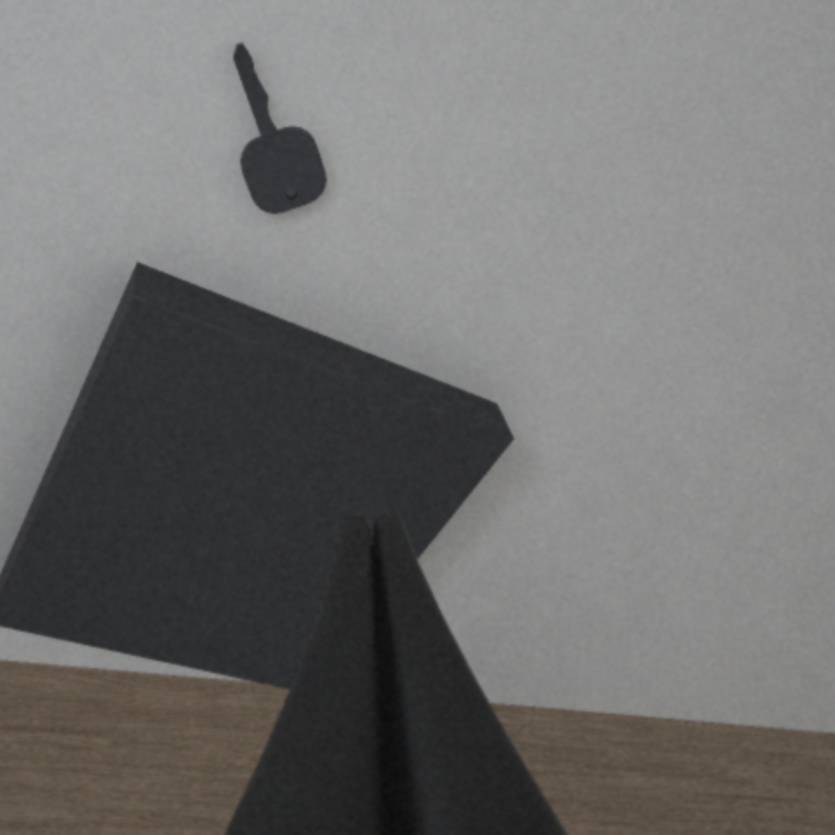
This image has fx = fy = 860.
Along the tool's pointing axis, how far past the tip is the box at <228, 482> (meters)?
About 0.156 meters.
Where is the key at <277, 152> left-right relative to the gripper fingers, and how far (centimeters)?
Around 2.2 centimeters left.
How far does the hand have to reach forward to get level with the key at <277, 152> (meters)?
Around 0.176 meters to go.
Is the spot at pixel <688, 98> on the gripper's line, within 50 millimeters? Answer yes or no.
No.
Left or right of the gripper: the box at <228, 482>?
left
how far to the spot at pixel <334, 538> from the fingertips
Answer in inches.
My estimate: 8.7 inches.
